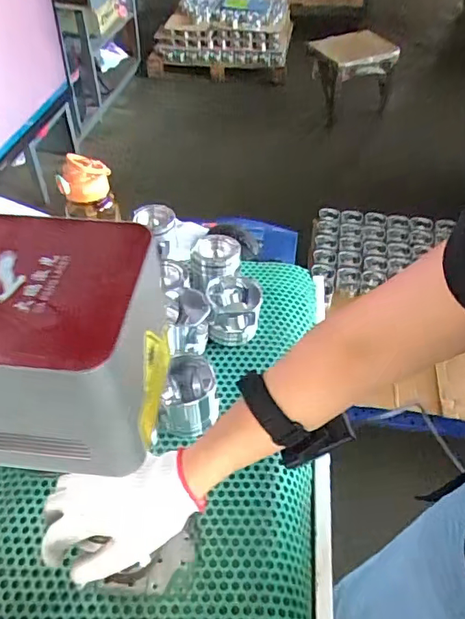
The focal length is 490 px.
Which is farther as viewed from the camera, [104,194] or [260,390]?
[104,194]

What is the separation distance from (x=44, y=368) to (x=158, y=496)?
26.6 centimetres

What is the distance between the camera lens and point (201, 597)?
0.487 m

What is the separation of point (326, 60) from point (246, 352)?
2266 mm

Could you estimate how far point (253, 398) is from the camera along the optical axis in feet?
1.361

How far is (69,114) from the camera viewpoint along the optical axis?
233.3 cm

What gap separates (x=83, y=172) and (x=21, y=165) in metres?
1.720

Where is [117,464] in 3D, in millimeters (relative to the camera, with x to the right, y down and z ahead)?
(-62, 84, 265)

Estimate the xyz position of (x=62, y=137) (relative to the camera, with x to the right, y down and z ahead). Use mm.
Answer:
(-810, -822, 2337)

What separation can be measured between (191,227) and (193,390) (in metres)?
0.402

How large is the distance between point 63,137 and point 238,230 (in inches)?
70.56

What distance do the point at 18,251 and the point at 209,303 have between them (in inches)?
17.01

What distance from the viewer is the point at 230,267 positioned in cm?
74.7

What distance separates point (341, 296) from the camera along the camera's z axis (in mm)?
1536

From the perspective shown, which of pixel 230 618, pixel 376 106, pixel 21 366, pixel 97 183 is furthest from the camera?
pixel 376 106

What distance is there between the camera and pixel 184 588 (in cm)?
49.8

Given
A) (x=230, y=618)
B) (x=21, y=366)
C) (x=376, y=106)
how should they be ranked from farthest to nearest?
(x=376, y=106) > (x=230, y=618) > (x=21, y=366)

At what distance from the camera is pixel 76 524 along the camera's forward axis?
0.426 metres

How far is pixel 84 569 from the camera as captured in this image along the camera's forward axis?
0.422m

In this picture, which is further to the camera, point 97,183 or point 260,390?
point 97,183

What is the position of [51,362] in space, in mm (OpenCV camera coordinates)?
(-74, 22, 202)

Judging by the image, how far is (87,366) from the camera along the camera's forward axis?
0.660ft

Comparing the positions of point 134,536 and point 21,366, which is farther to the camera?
point 134,536
